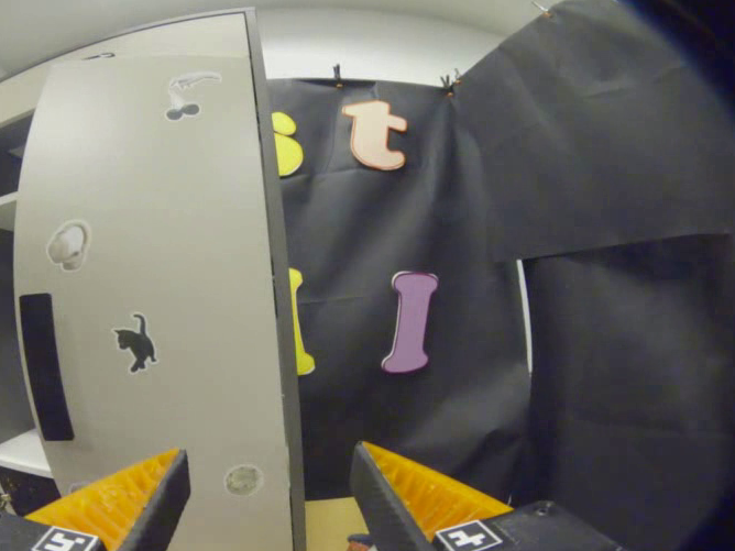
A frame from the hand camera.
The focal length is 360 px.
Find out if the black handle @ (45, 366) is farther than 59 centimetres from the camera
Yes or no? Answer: No
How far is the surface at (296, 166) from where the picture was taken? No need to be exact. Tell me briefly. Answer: It's 92 centimetres away.
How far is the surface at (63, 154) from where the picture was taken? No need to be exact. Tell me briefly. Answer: 27 centimetres.
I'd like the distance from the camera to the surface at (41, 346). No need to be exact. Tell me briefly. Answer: The surface at (41, 346) sits about 24 centimetres away.
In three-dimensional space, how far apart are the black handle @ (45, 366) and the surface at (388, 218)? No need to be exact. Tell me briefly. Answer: Looks like 86 centimetres.
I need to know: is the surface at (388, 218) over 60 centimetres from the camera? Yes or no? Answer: Yes
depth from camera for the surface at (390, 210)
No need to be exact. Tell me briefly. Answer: Approximately 96 centimetres.
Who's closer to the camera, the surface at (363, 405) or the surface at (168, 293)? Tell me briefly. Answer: It's the surface at (168, 293).
